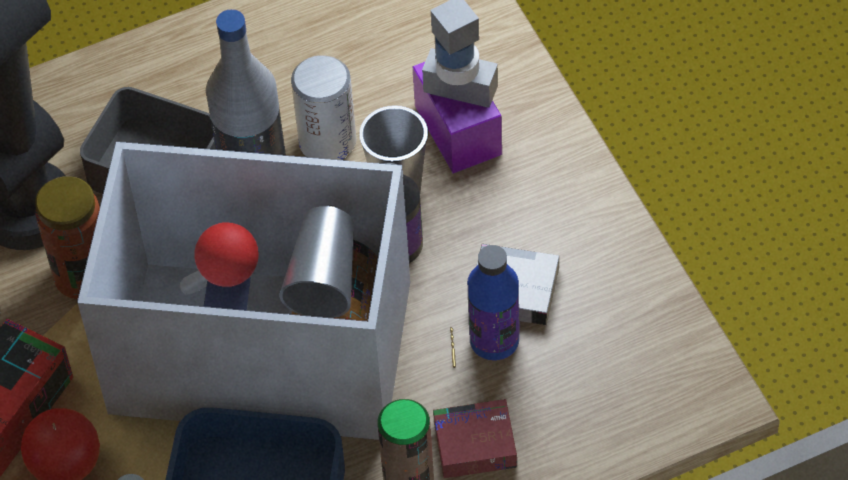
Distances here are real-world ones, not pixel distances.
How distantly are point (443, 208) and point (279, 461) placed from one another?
366 mm

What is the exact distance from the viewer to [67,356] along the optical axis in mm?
2751

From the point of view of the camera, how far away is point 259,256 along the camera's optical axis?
282.1 cm

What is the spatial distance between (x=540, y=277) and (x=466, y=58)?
25.2 centimetres

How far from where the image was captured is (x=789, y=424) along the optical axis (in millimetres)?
3786

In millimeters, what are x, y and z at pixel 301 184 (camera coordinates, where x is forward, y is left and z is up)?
(2696, 128, 58)

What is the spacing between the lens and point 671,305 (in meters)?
2.813

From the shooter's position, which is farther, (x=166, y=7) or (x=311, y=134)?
(x=166, y=7)

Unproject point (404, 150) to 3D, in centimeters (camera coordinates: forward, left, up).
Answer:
(289.1, 2.2, 10.0)

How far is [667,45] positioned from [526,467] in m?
1.610

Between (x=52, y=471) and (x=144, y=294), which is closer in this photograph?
(x=52, y=471)

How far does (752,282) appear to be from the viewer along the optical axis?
154.61 inches

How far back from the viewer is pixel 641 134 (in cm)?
409.1

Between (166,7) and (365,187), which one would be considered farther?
(166,7)

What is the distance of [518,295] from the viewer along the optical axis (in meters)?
2.713

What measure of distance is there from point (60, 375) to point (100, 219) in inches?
8.35

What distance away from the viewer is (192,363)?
2.649 meters
